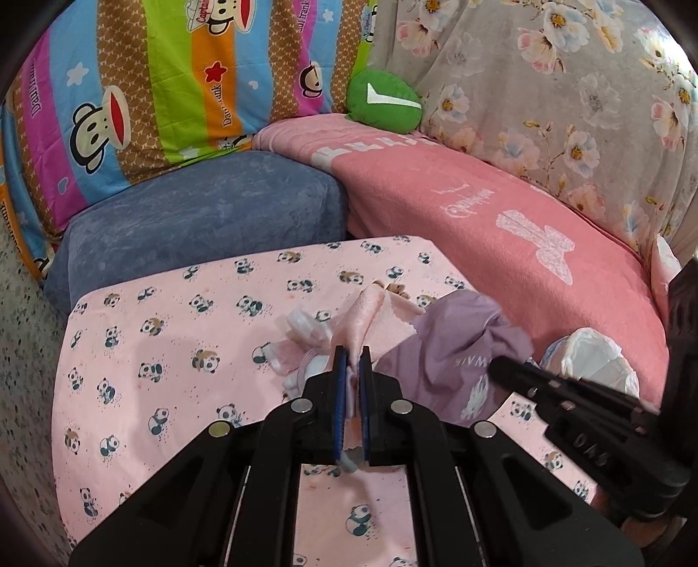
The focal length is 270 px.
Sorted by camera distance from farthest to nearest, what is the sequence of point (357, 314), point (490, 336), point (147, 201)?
point (147, 201) → point (490, 336) → point (357, 314)

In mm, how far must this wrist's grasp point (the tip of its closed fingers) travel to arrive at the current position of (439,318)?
59

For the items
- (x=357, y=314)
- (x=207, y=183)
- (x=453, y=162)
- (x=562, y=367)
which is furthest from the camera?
(x=453, y=162)

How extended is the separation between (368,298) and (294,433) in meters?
0.074

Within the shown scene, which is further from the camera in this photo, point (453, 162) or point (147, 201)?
point (453, 162)

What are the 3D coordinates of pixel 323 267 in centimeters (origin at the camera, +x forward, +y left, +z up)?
(39.2, 4.6, 2.8)

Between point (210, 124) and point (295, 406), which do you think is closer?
point (295, 406)

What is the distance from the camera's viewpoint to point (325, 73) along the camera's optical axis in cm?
78.4

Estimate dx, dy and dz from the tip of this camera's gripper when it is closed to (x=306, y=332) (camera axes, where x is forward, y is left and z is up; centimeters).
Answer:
(13.9, 4.9, -1.3)

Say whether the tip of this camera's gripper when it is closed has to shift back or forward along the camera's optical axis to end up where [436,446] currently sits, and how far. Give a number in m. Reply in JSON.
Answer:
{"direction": "back", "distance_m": 0.070}

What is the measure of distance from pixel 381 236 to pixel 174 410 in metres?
0.567

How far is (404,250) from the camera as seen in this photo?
1.505ft

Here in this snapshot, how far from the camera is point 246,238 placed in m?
0.518

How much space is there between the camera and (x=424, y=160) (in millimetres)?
736

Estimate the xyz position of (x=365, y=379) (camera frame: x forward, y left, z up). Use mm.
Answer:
(92, -4, -33)

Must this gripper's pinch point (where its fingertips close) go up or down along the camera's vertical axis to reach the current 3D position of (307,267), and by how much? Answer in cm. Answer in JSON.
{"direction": "up", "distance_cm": 6.2}

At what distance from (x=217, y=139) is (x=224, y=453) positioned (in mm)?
889

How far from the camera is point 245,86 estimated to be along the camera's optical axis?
595mm

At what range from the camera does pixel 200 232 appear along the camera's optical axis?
43.9 centimetres

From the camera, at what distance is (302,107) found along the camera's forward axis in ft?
2.707

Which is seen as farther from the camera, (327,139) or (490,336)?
(327,139)

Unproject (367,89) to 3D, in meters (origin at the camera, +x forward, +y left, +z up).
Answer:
(0.912, -0.050, 0.829)

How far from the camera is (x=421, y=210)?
21.15 inches

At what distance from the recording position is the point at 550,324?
16.54 inches

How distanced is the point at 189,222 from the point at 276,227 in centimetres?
20.1

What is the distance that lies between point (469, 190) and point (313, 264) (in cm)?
49.0

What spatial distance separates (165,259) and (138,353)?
8.16 inches
